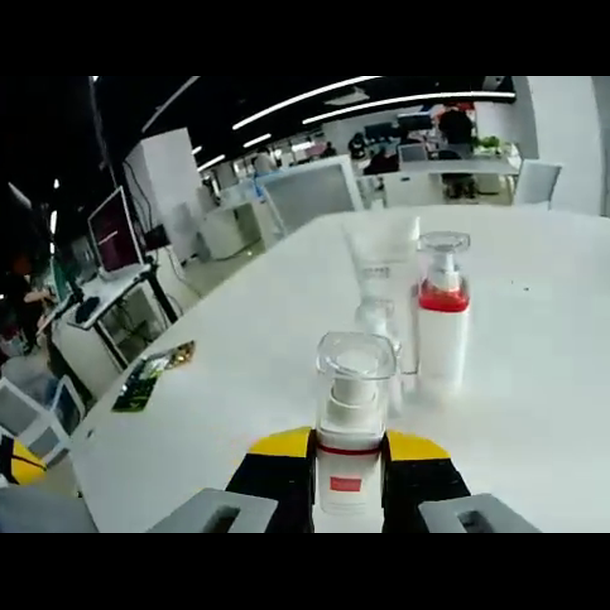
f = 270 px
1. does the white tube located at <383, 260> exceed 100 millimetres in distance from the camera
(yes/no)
Yes.
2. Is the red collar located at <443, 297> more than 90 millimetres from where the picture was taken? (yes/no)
Yes.
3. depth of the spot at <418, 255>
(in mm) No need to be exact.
171 millimetres, roughly.
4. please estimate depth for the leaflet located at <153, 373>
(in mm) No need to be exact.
The camera is 429 millimetres from the leaflet located at <153, 373>.
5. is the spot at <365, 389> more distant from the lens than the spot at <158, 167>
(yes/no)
No.
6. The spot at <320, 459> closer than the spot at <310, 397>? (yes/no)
Yes.
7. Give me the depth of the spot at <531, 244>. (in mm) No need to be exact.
Approximately 423 millimetres.
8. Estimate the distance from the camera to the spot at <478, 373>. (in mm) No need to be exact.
The camera is 237 millimetres from the spot at <478, 373>.
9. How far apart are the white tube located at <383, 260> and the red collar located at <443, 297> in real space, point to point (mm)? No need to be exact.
About 51 millimetres apart.
